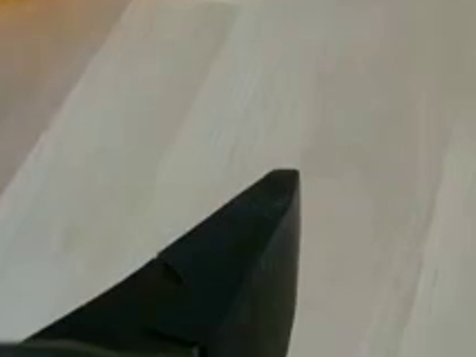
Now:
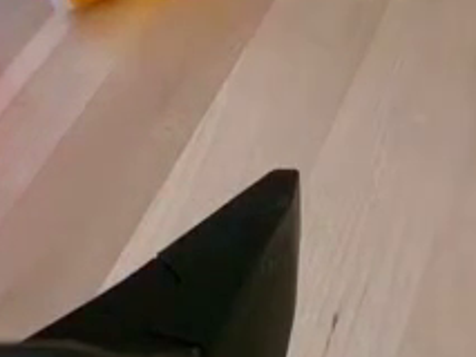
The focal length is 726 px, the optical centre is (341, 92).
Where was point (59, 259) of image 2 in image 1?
out of view
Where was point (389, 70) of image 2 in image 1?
[236, 79]
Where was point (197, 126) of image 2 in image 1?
[40, 137]
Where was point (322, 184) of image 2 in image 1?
[164, 191]
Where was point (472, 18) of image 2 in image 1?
[318, 28]
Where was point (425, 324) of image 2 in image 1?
hidden
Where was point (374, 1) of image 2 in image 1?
[224, 11]
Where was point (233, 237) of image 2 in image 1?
on the gripper
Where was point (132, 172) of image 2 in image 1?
out of view
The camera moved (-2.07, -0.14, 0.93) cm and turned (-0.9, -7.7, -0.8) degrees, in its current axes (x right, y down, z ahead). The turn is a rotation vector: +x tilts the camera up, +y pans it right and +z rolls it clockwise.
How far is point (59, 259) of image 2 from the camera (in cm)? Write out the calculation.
Match in image 1: out of view, so can't triangulate
Depth ≈ 23.7 cm
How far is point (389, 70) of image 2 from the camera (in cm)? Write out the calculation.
Match in image 1: (236, 79)
Lens distortion: small
Corrected for the turn = (236, 79) rotated by (0.9, 7.7, 0.8) degrees = (335, 67)
Shift in x = 335 − 389 = -54 px
Pixels from centre = 335 − 341 = -6 px
Depth = (focal length × move right − pixels from centre × move ahead) ÷ shift = (726 × (-2.07) − (-6) × 0.93) ÷ (-54) = (-1502.82 − (-5.58)) ÷ (-54) = -1497.24 ÷ (-54) = 27.7 cm
